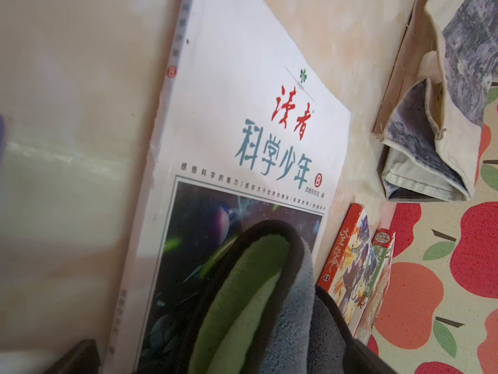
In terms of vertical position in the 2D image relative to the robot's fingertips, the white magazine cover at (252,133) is further up.
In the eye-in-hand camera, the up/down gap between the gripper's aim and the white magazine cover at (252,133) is 5.8cm up.
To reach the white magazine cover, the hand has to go right.
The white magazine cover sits 14.1cm from the camera.
